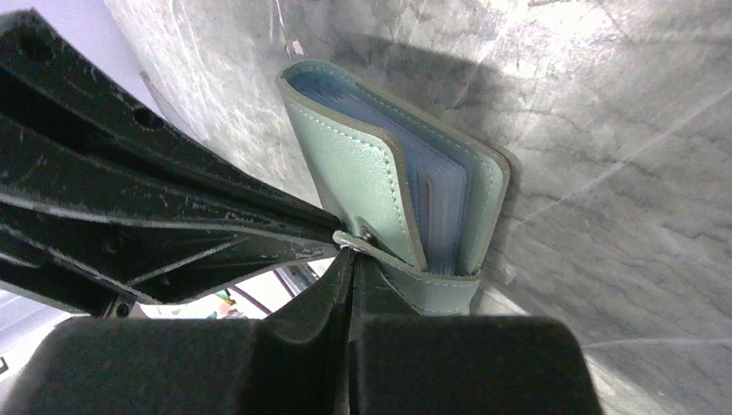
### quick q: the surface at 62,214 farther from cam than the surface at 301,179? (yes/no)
no

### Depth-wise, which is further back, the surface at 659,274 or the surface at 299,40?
the surface at 299,40

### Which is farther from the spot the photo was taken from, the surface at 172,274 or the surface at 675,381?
the surface at 172,274

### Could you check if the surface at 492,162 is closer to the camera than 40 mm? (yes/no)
no

